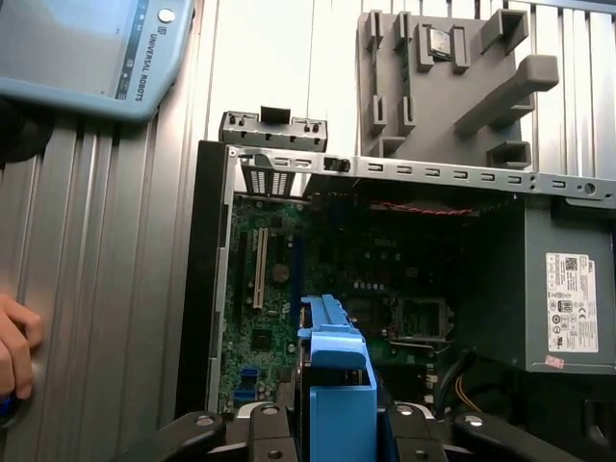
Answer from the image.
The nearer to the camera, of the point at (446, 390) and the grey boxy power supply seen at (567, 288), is the grey boxy power supply seen at (567, 288).
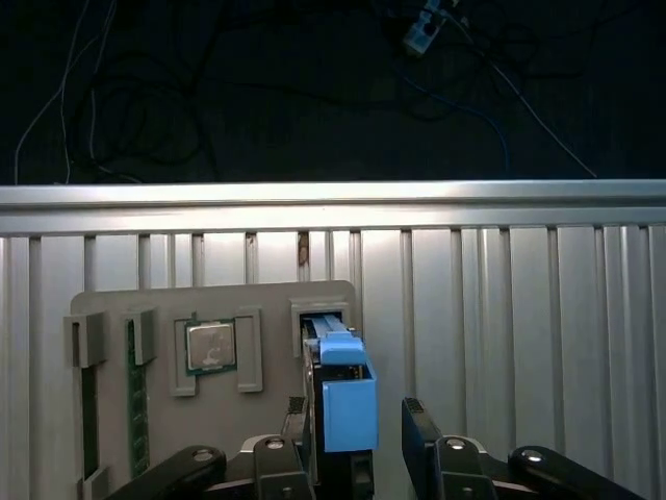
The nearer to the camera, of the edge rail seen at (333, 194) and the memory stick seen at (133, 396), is the memory stick.
